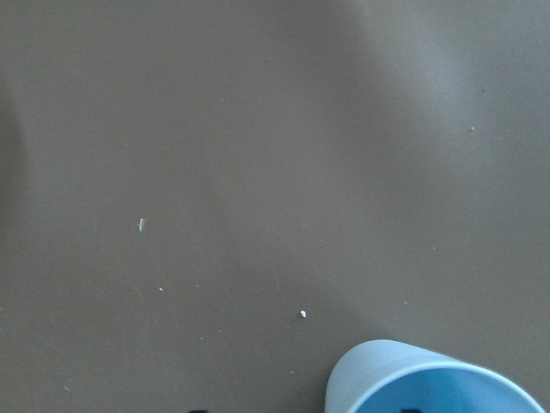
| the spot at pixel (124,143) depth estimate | 225 millimeters |
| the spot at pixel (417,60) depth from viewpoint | 231 millimeters |
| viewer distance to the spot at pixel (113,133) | 226 millimeters |
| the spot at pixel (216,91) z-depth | 229 millimeters |
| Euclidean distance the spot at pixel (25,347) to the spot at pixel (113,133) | 123 millimeters |
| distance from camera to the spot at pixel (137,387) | 207 millimeters |
